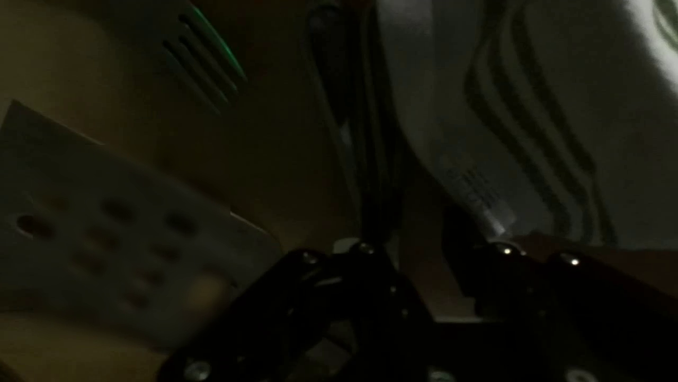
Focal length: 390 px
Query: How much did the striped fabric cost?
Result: I can't tell what it cost from a photo.
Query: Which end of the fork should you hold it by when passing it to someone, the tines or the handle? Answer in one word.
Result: Tines.
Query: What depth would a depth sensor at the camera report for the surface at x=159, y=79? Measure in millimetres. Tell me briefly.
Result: Approximately 162 mm.
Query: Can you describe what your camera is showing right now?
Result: In dim light, I see a flat metal piece with holes, the tines of a fork, a pale striped cloth and some dark utensil-like items on a brownish surface, with my black gripper at the bottom.
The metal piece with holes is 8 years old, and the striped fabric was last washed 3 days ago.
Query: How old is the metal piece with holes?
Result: It is 8 years old.
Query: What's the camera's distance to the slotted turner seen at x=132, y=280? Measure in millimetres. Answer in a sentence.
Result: It's roughly 194 mm from the lens.
